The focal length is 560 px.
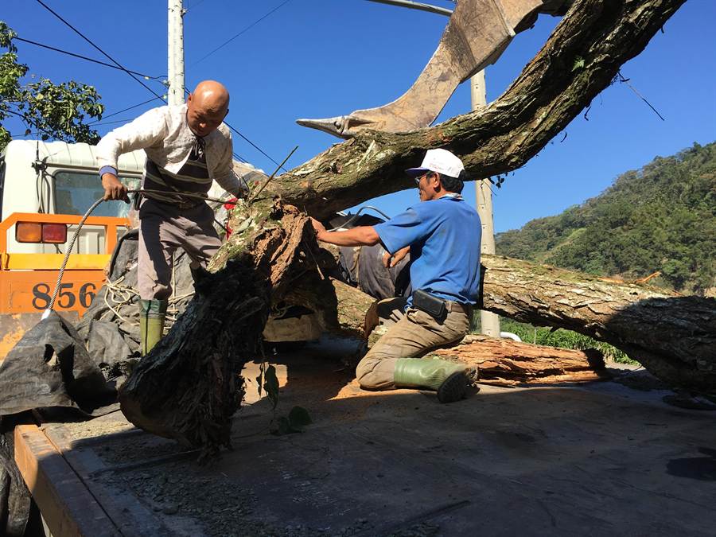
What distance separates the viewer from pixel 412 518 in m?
1.78

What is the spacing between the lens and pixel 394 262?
4195 millimetres

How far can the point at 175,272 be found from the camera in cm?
532

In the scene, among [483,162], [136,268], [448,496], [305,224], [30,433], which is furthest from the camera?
[136,268]

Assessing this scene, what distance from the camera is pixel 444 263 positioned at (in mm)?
3598

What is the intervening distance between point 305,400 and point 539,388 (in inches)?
63.9

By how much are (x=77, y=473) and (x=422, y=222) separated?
2.29 meters

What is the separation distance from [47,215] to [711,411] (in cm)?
524

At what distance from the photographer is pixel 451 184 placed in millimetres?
3715

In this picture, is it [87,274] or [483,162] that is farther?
[87,274]

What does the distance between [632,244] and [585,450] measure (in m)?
33.5

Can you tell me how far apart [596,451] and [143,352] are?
2.84m

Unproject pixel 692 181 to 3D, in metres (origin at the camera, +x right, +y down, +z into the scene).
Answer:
(22.76, -5.90, 37.91)

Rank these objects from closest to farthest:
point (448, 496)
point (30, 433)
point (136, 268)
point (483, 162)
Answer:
point (448, 496) → point (30, 433) → point (483, 162) → point (136, 268)

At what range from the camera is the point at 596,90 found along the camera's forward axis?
11.8 ft

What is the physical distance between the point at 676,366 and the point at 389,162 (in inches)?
86.3

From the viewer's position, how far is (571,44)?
3.35 metres

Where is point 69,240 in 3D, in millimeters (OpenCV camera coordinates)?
(-2986, -288, 5770)

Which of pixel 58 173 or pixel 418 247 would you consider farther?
pixel 58 173

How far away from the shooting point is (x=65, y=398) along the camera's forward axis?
3127 mm

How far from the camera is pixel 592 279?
12.3 feet

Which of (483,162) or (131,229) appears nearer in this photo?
(483,162)

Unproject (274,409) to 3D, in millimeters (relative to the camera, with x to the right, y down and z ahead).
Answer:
(-454, 769, 3041)
